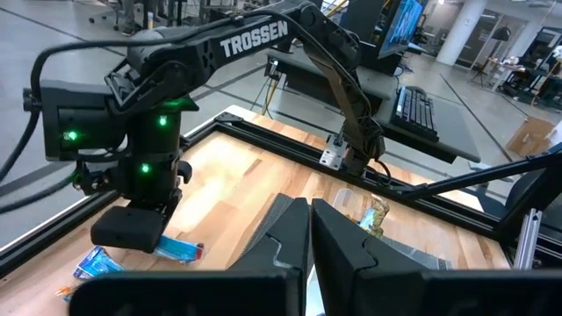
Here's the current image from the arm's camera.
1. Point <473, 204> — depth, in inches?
29.1 inches
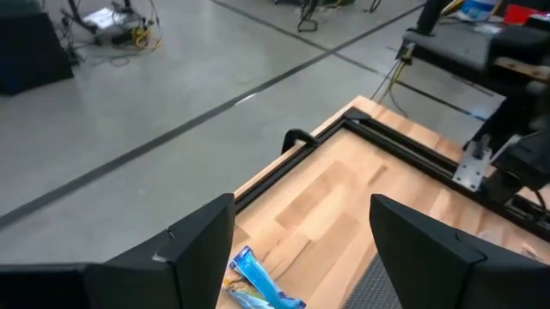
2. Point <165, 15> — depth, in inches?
123.7 inches
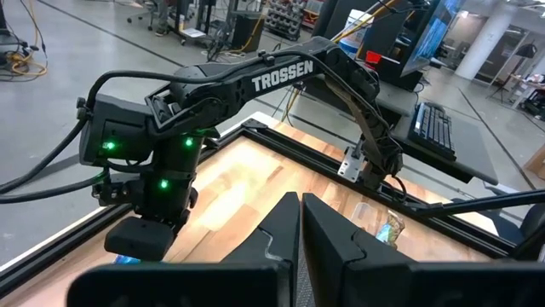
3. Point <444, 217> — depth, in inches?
26.6 inches
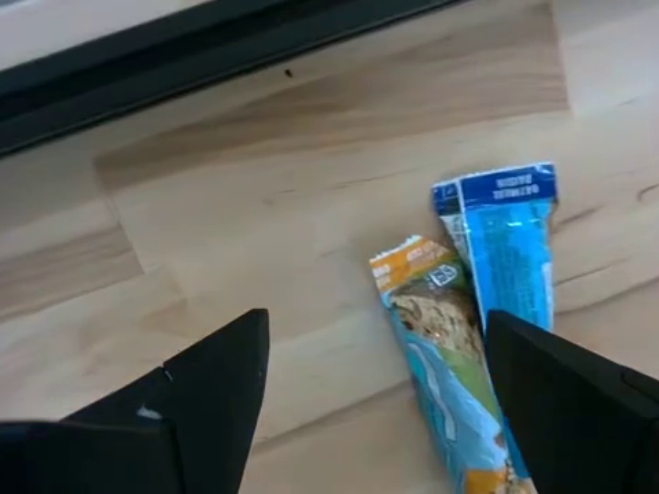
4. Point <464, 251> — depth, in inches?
6.2 inches
